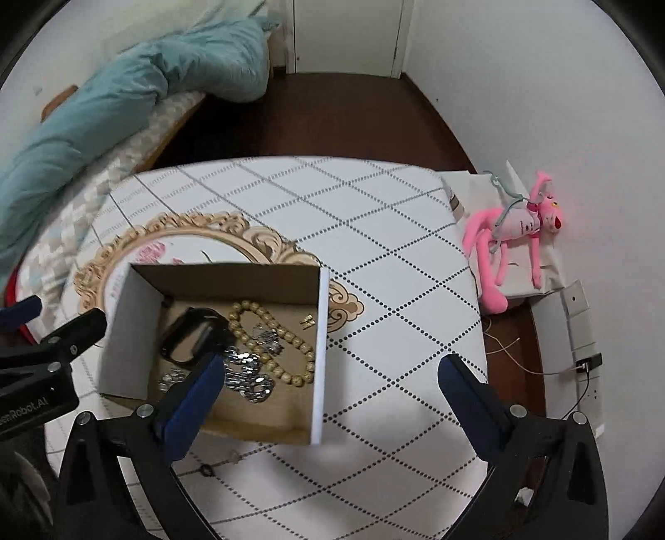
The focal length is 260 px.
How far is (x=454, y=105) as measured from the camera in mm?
976

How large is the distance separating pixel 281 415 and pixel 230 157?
3.812ft

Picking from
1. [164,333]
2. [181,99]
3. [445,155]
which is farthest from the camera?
[445,155]

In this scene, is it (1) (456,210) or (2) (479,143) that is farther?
(2) (479,143)

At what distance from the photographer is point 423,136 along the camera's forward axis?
1.166 m

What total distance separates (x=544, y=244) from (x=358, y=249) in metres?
0.639

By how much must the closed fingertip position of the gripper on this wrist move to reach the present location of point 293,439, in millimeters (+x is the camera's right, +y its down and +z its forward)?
(-24, 61, 7)

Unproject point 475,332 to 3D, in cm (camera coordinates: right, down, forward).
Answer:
(15.1, 5.2, 23.3)

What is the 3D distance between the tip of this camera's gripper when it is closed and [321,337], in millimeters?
29

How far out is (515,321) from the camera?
0.693m

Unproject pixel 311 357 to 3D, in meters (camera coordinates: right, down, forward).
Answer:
(-0.016, 0.065, 0.212)

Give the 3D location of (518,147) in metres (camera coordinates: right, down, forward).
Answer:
(0.638, -0.461, 0.606)

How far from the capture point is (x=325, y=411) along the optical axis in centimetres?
20.0

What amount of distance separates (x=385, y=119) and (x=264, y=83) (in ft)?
2.324

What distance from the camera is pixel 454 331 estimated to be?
9.20 inches

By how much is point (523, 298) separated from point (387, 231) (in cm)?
61.0

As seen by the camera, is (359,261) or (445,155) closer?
(359,261)

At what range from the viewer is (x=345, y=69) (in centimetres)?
156.6

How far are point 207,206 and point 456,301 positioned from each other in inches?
12.57

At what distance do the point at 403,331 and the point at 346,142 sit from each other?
43.73 inches

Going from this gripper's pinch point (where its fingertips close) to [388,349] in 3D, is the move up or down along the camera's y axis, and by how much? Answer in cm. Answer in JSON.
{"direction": "down", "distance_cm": 2.5}

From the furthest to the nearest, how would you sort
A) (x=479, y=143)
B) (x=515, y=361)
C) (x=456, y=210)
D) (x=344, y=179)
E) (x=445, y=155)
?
(x=445, y=155), (x=479, y=143), (x=515, y=361), (x=456, y=210), (x=344, y=179)

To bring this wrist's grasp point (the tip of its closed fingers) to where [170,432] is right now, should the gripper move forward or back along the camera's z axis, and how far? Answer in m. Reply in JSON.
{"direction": "back", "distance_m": 0.073}

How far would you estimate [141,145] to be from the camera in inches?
15.88

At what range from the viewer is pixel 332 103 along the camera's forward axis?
1.291 meters

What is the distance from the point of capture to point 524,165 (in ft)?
1.958

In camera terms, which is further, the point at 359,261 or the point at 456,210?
the point at 456,210
